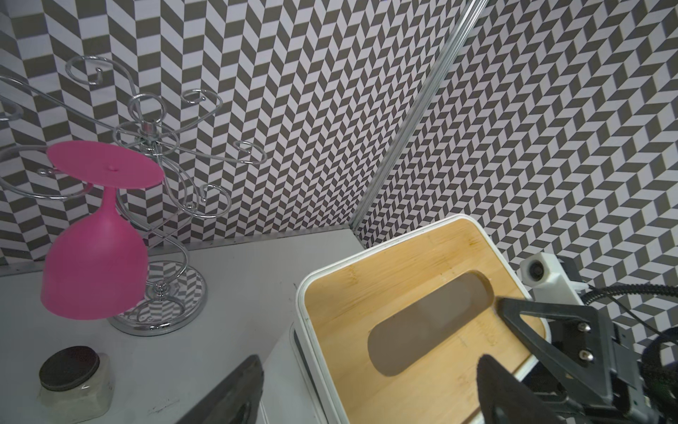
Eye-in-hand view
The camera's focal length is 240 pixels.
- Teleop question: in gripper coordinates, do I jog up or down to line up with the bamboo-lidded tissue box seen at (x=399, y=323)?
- Down.
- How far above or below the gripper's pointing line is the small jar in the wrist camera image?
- 20.2 centimeters down.
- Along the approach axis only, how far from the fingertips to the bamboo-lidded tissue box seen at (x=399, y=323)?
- 5.5 centimeters.
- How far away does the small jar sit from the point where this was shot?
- 28.0 centimeters.
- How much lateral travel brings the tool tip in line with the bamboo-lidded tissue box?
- 3.0 centimeters to the right.
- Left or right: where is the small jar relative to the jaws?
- Left.
